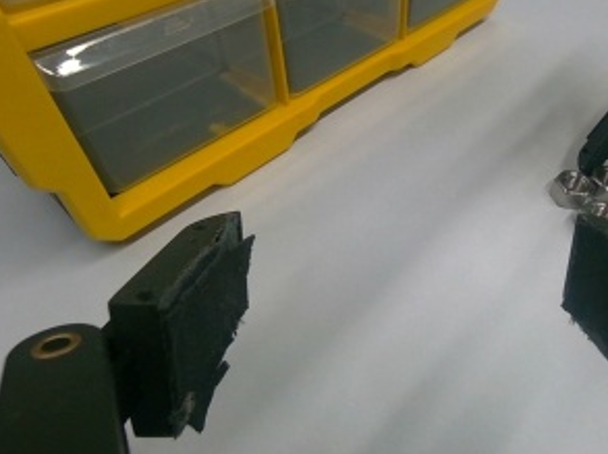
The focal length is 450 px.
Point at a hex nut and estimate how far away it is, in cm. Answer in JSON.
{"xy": [573, 187], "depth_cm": 26.3}
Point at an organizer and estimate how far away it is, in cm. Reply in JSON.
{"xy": [142, 75], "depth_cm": 21.1}
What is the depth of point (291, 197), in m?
0.270
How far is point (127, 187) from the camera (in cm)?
23.6
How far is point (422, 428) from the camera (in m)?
0.183
